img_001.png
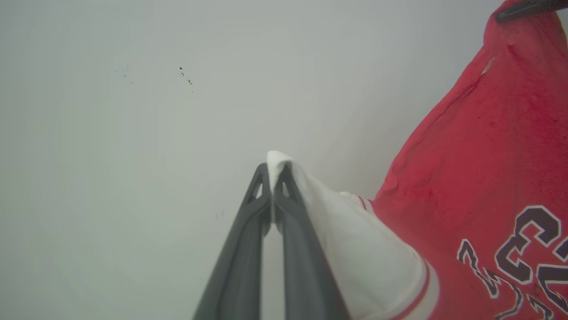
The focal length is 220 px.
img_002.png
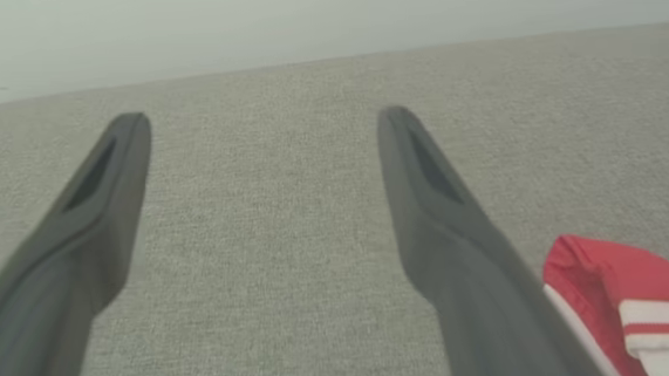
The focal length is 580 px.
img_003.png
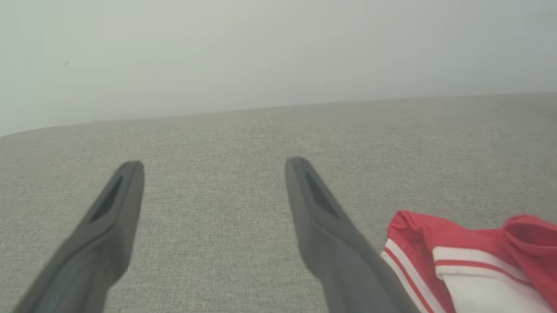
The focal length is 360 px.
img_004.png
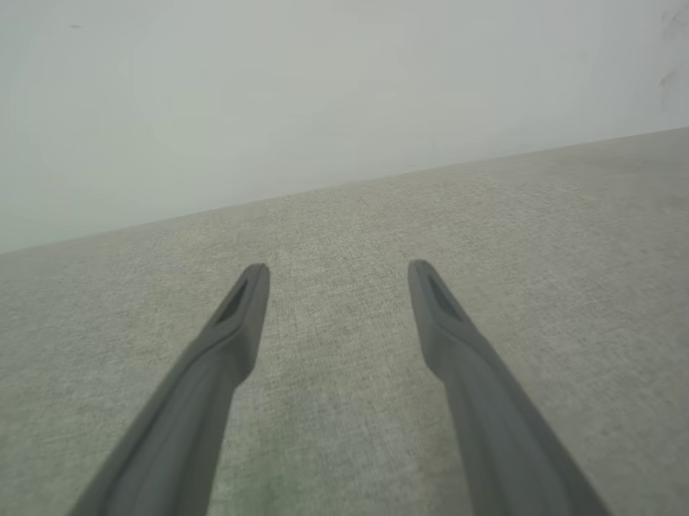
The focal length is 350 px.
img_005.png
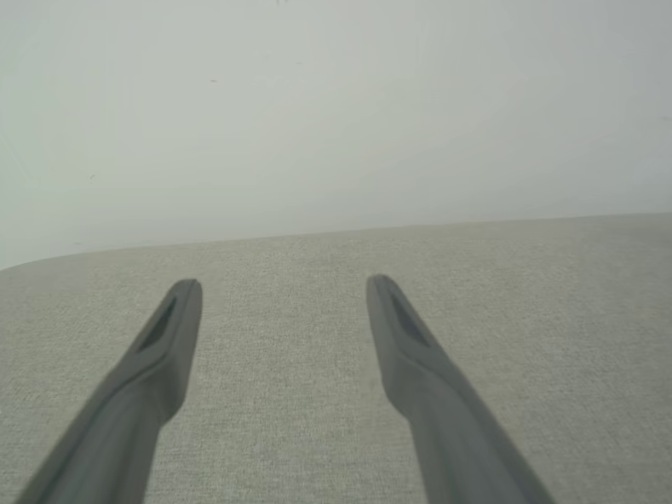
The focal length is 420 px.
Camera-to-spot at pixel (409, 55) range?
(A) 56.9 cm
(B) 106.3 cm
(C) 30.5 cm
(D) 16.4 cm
A
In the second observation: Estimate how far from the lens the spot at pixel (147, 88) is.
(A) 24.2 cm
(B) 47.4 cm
B
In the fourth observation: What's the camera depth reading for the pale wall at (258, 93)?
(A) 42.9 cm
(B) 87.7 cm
A
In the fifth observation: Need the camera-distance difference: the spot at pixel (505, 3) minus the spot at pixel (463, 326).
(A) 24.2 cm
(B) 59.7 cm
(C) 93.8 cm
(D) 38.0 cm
A
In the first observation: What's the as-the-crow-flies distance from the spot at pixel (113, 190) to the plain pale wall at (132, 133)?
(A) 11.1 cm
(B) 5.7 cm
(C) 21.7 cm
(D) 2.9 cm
A
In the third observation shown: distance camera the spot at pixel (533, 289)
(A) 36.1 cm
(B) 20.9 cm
B
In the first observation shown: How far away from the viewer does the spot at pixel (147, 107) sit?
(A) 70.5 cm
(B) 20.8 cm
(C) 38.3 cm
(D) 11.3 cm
C
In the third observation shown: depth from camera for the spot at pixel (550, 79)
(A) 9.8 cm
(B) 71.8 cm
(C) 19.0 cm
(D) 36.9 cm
B
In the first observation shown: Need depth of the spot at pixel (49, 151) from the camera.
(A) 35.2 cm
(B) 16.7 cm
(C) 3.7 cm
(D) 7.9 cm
A
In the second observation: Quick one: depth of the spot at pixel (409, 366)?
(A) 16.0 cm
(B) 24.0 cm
B
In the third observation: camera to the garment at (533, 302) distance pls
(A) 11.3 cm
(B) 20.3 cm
B
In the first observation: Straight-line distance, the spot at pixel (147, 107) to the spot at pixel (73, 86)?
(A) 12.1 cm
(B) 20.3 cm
A
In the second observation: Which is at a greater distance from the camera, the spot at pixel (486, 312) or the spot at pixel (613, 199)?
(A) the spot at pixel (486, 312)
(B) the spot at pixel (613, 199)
B
